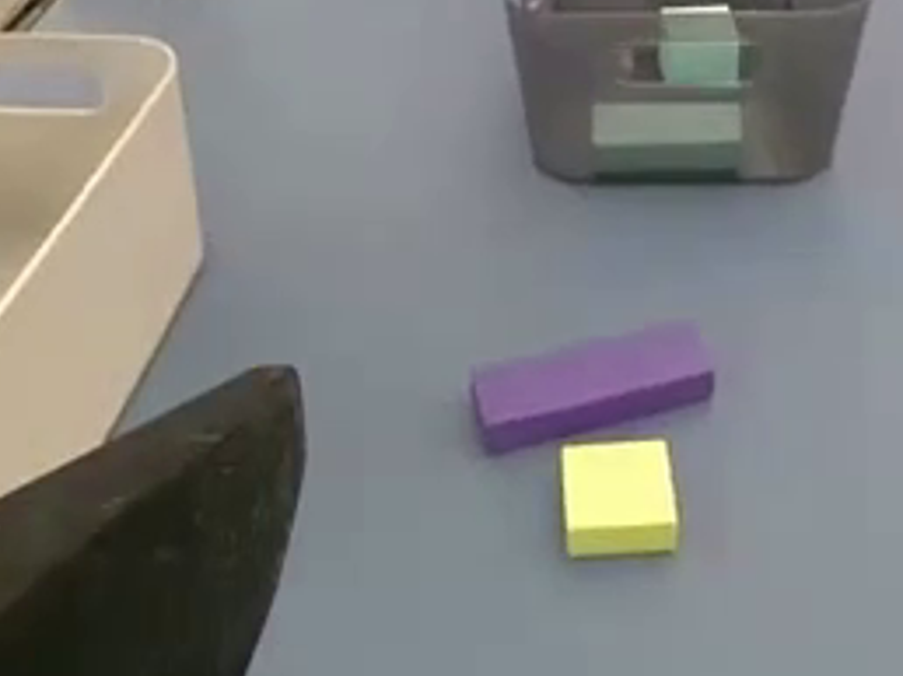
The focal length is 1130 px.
### How wide is the yellow-green cube where the fingers would close on it, in cm? Digits only.
3.3

### Range to the yellow-green cube, in cm? Digits only.
32.0

### What's the z-distance of the purple bar from the camera, in cm? Digits only.
35.4

